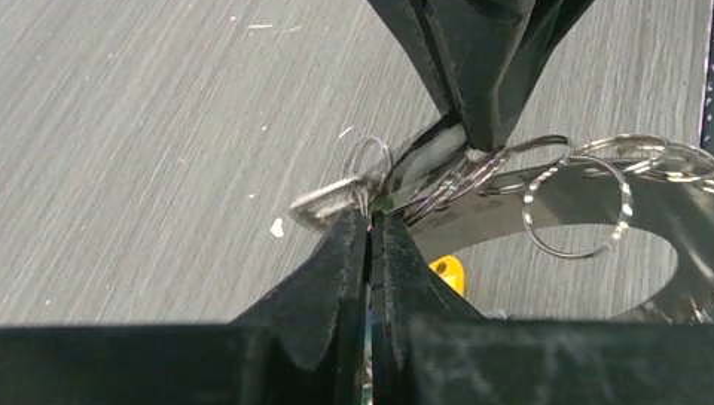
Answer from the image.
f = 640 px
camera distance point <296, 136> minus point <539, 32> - 0.233 meters
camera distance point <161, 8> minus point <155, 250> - 0.108 meters
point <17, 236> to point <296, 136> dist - 0.175 meters
